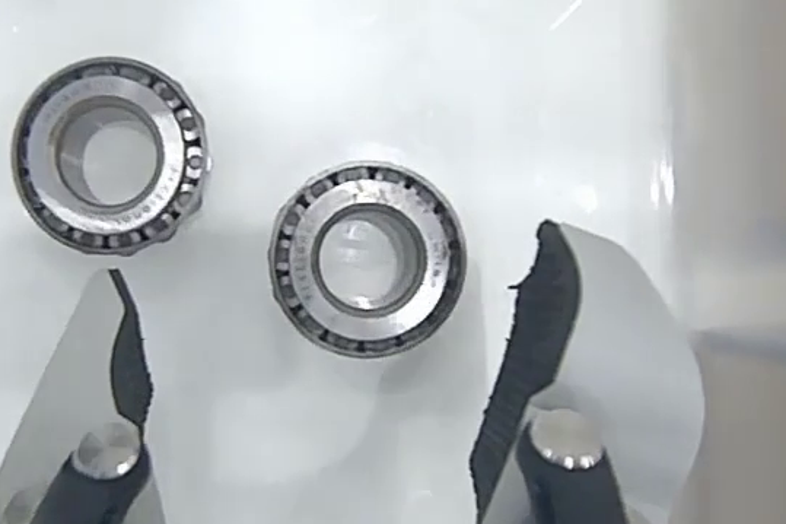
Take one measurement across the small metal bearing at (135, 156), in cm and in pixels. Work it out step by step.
Actual size ≈ 3.7 cm
Endpoints: (13, 156), (209, 156)
Apparent size = 209 − 13 = 196 px
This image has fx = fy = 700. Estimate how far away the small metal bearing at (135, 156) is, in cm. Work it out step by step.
Distance from the camera = focal length × actual size ÷ apparent size = 700 × 3.7 ÷ 196 = 13.2 cm
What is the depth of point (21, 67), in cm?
14.8
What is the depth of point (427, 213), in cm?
13.4
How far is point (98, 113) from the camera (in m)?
0.136
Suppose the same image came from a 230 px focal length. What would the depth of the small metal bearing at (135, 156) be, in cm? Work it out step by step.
Distance from the camera = focal length × actual size ÷ apparent size = 230 × 3.7 ÷ 196 = 4.3 cm
